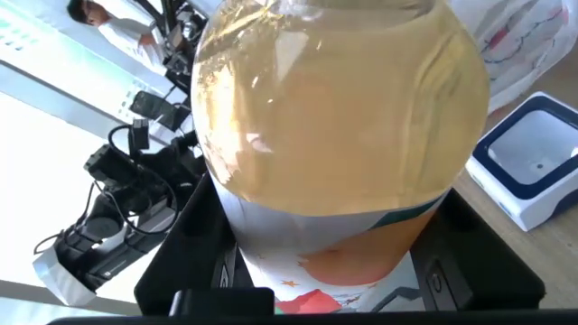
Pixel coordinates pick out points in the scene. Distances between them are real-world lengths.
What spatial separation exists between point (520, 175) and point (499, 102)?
0.511 feet

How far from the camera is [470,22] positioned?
1.541 feet

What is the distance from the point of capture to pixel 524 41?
428 millimetres

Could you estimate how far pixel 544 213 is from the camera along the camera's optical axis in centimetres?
28.8

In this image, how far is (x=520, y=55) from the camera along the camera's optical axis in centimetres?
42.2

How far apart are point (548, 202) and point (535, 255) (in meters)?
0.069

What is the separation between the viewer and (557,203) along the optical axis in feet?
0.931

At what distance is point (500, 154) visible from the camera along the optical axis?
324 mm

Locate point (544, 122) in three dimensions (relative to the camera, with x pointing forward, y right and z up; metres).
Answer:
(0.304, 0.264, 0.039)

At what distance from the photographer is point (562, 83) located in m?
0.348

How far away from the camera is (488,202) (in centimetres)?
36.5

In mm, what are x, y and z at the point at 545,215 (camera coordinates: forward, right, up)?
(288, 252, -55)

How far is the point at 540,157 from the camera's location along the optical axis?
11.61 inches

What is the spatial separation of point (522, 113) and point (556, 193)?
3.75 inches

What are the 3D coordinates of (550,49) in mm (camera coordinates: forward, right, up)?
(396, 352, 149)
